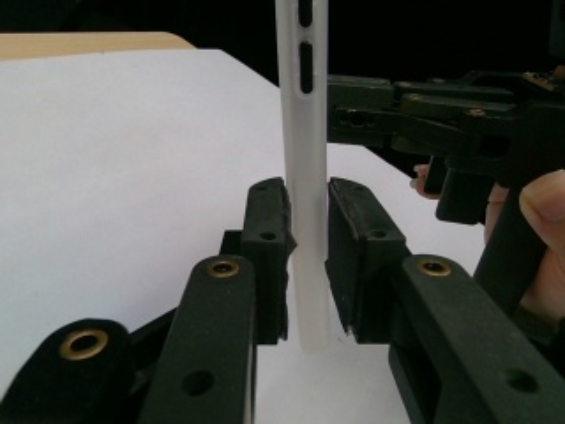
Behind point (67, 193), at a greater camera distance, sits point (477, 237), by 16.6 centimetres.
Weighing point (343, 352) against point (244, 92) for camera distance, the nearer is point (343, 352).
The real-world distance between point (316, 274) and point (67, 193) is approximately 21.6 centimetres.
The camera's distance to point (188, 128) comes out to 37.2 centimetres.
Measured from the camera, point (297, 204) is 10.6 centimetres away.
The straight-line distance between point (297, 204) and point (343, 352) is 17.7 centimetres.
